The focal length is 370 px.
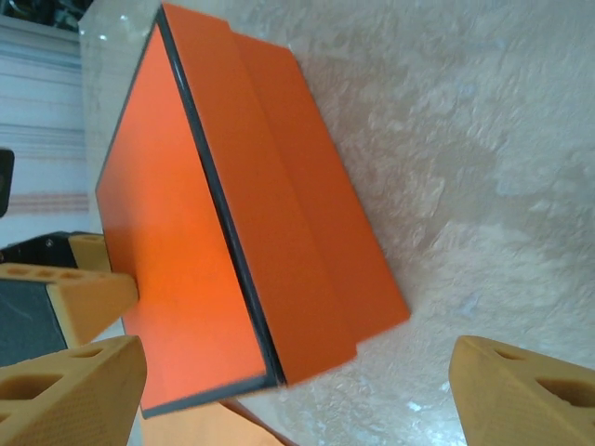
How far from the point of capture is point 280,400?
0.729ft

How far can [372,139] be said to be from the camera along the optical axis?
15.8cm

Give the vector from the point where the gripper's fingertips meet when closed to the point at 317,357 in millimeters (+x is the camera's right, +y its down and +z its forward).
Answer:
(6, 7, 16)

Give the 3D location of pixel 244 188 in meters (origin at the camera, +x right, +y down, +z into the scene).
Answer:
(-0.017, -0.011, 0.124)

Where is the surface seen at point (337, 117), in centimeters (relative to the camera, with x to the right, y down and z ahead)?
(2.0, -4.9, 17.2)

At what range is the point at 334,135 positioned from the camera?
17.4 centimetres

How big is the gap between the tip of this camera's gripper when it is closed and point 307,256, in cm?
3.8

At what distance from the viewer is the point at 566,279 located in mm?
108

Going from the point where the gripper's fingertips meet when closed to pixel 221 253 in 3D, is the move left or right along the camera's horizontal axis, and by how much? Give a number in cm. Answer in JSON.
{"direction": "left", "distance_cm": 2.5}

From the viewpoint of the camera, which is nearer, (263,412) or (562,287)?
(562,287)

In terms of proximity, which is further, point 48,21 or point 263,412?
point 48,21

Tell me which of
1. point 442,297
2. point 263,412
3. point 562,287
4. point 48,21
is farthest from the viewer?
point 48,21

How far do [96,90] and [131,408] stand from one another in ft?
1.719

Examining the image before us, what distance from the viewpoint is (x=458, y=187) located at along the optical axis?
13.1 centimetres

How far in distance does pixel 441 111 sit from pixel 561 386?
0.314 ft

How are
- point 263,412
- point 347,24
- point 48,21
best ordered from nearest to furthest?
point 347,24, point 263,412, point 48,21

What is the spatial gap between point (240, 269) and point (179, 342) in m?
0.063

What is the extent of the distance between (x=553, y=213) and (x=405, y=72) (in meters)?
0.074

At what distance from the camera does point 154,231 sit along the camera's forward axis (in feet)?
0.543

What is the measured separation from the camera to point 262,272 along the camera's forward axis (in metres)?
0.113

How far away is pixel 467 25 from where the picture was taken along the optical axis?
125 mm

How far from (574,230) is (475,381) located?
0.189 feet

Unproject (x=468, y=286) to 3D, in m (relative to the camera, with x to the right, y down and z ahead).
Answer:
(0.062, 0.024, 0.131)

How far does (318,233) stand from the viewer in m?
0.141

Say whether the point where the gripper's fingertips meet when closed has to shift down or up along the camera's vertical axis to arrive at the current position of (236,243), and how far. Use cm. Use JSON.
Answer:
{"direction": "up", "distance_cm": 2.7}

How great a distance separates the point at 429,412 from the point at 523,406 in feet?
0.301

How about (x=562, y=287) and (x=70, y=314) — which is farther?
(x=70, y=314)
